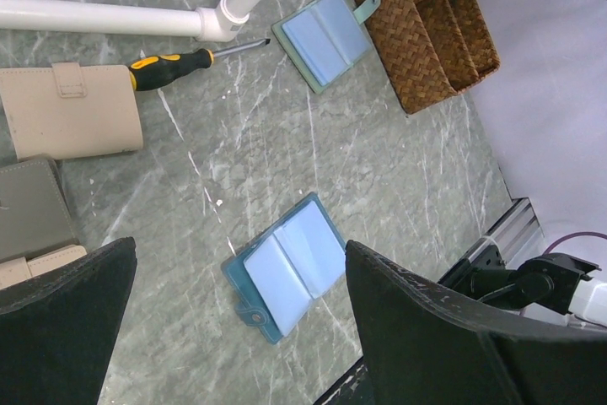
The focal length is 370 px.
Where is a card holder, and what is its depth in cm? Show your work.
Position in the image: (69, 101)
Edge pixels: (64, 62), (74, 157)
Size in the image = sqrt((74 - 64)^2 + (157 - 62)^2) = 96 px
Real size: about 8.1 cm
Distance = focal length * real size / size in the image = 370 * 8.1 / 96 = 31.2 cm
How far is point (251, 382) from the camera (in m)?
0.380
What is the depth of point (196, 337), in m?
0.359
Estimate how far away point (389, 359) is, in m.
0.100
